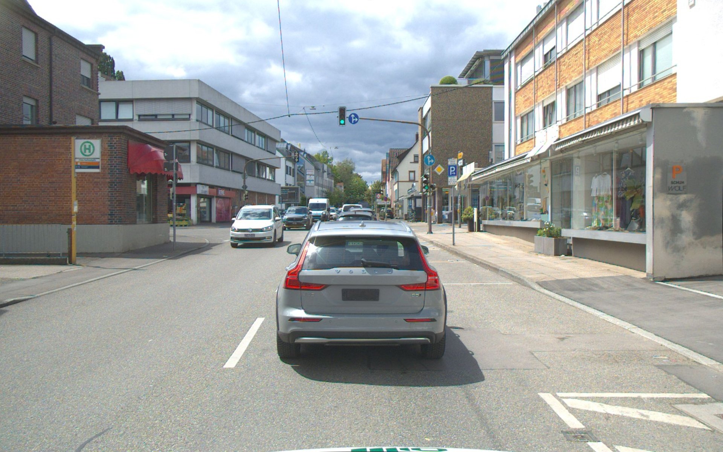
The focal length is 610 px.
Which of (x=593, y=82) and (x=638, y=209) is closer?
(x=638, y=209)

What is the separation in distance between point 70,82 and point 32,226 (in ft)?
41.3

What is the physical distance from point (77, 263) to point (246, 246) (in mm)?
8347

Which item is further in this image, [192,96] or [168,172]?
[192,96]

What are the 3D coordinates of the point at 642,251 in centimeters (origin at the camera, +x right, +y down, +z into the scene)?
(620, 63, 1371)

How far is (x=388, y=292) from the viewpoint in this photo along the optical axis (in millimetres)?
5922

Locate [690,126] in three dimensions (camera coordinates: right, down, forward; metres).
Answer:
(6.54, -1.84, 12.30)

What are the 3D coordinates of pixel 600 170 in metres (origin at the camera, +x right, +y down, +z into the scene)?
(6.85, -1.46, 17.86)

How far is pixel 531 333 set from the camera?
810 centimetres

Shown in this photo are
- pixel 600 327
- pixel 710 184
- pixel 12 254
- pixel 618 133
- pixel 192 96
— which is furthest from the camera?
pixel 192 96

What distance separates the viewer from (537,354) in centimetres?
702

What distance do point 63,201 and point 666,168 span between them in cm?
1880

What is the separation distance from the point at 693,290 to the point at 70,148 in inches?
764

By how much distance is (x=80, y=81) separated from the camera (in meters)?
32.1

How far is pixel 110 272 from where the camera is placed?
16.0 meters

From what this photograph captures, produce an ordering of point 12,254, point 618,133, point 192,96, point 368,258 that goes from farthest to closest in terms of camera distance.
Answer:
point 192,96 → point 12,254 → point 618,133 → point 368,258

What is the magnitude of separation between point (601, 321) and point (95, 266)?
14019 millimetres

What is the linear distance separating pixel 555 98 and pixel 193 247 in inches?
664

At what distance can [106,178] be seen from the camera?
69.4 feet

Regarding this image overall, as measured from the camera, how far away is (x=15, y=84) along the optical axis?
1028 inches

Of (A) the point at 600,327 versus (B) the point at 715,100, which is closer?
(A) the point at 600,327

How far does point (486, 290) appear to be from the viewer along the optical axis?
12.3 metres

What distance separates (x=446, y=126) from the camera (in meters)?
50.3
